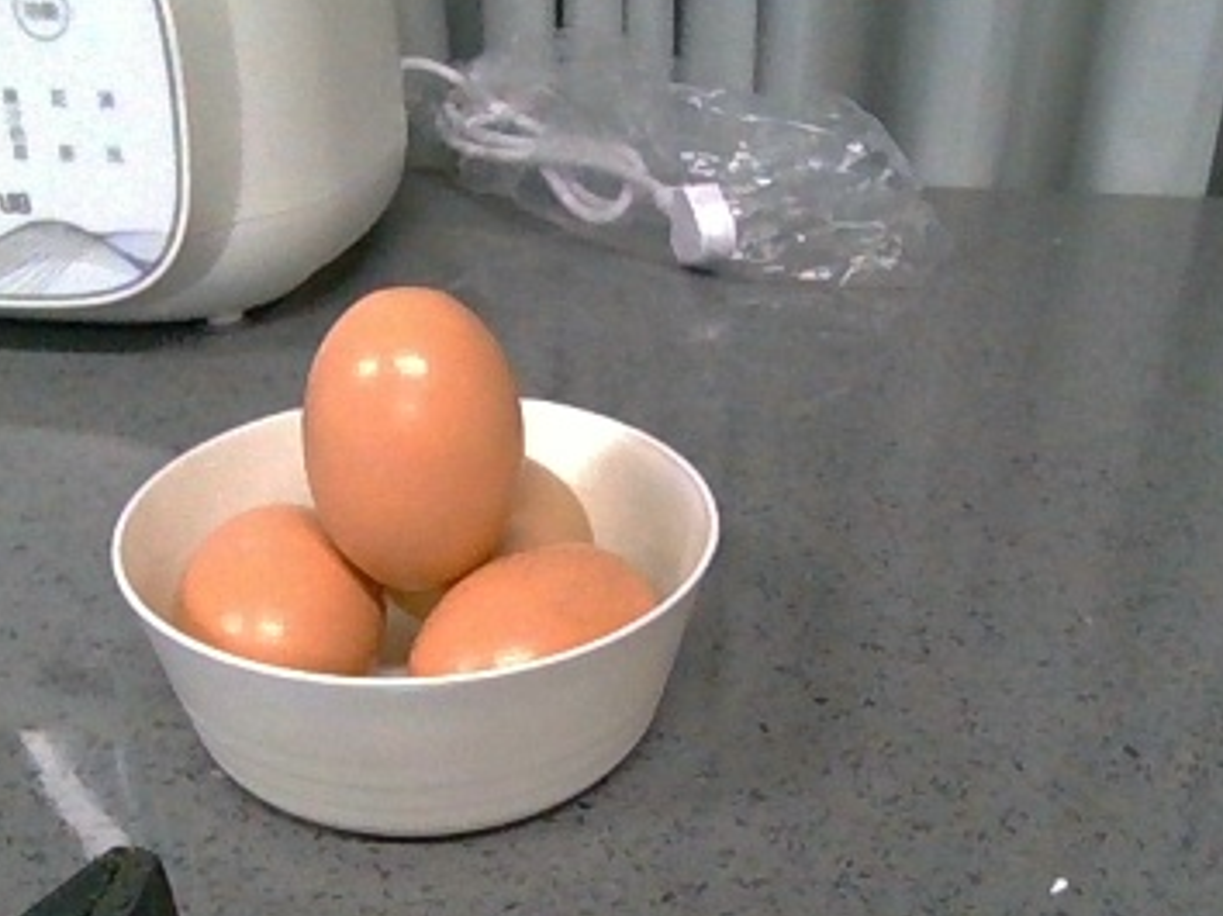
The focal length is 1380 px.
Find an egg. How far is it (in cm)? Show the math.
Pixel: (412, 426)
Opposite edges: (412, 288), (412, 589)
Apparent span = 589 - 288 = 301 px
Real span: about 5.8 cm
Depth = focal length * real span / apparent span = 1380 * 5.8 / 301 = 26.6 cm
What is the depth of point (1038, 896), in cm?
25.0
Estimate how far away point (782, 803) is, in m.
0.271
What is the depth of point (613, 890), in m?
0.250
